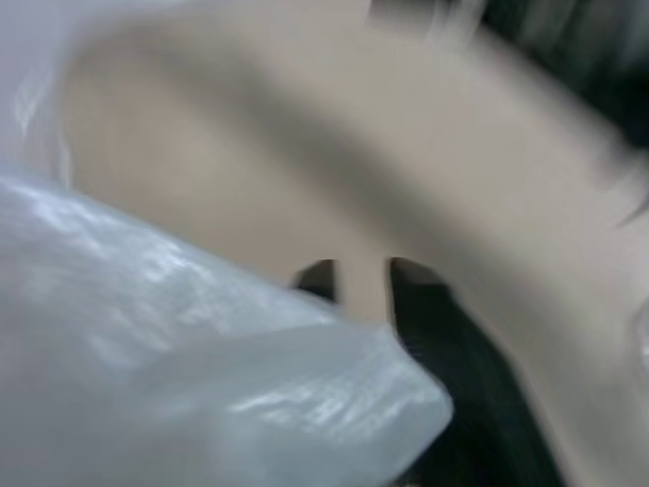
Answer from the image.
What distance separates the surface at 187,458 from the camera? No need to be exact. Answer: Approximately 9 cm.
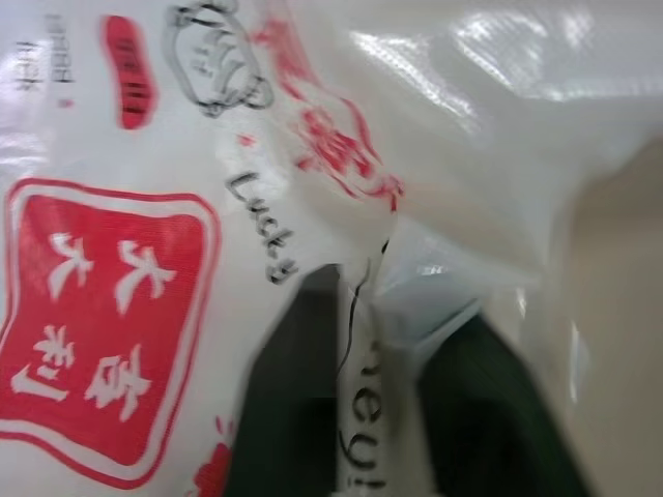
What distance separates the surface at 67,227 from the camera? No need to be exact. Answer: Approximately 13 cm.
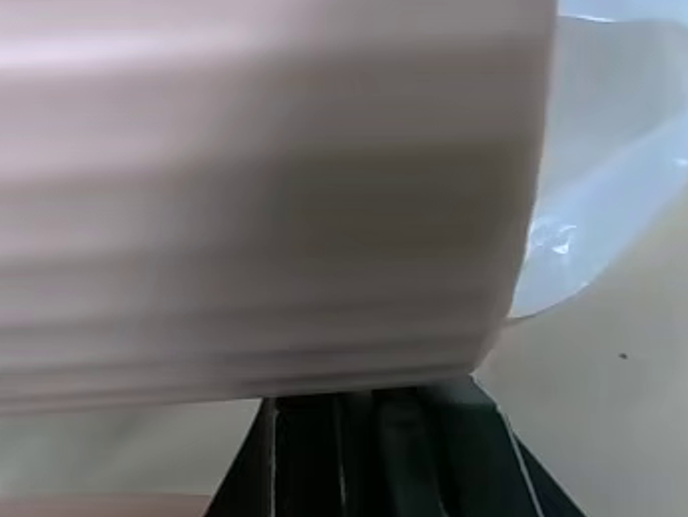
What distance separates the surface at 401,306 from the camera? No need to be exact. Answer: Approximately 6 cm.
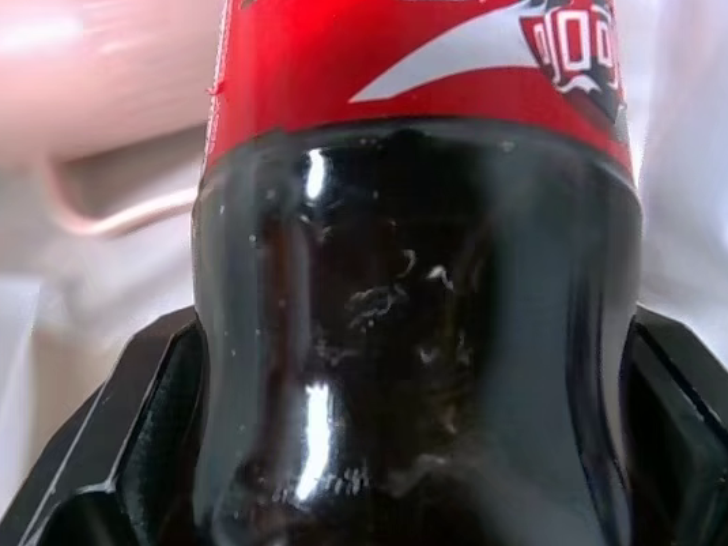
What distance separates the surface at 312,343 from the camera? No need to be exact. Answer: Approximately 6 cm.
